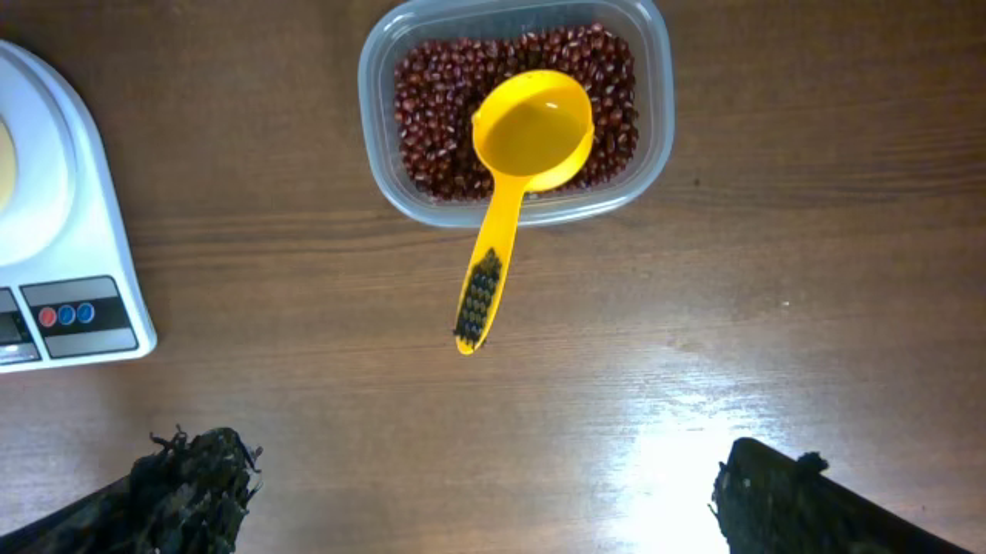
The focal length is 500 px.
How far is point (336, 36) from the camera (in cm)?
32.5
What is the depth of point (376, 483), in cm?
37.9
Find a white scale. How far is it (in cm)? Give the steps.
Pixel: (73, 310)
Opposite edges: (78, 97), (78, 363)
Apparent size = 363 - 97 = 266 px
True size ≈ 18.4 cm
Depth = focal length * true size / apparent size = 500 * 18.4 / 266 = 34.6 cm
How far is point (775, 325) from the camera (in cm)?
34.6
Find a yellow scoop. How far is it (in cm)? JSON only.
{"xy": [532, 120], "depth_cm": 27.7}
